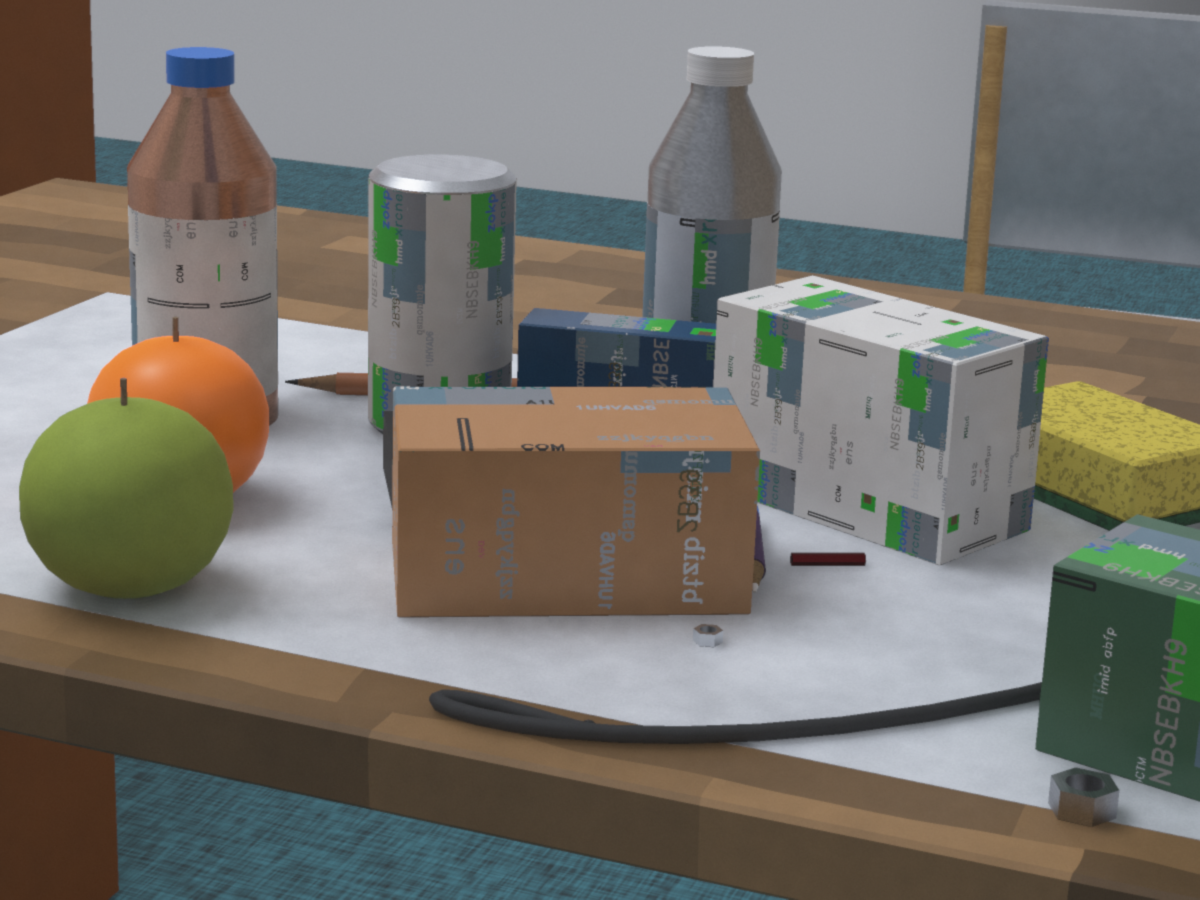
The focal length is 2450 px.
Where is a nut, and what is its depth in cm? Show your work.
Pixel: (1083, 797)
Endpoints: (1049, 790), (1117, 803)
Size in pixels = sqrt((1117 - 1049)**2 + (803 - 790)**2) = 69 px
Real size ~ 2.1 cm
Distance from the camera = focal length * real size / size in pixels = 2450 * 2.1 / 69 = 74.6 cm
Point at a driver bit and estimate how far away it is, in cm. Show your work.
Pixel: (828, 559)
Endpoints: (790, 559), (865, 559)
Size in pixels = 865 - 790 = 75 px
Real size ~ 3.0 cm
Distance from the camera = focal length * real size / size in pixels = 2450 * 3.0 / 75 = 98.0 cm
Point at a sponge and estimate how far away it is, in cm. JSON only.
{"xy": [1116, 458], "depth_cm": 102.0}
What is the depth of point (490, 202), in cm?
107.6
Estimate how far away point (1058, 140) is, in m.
3.149
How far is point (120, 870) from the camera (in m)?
2.632
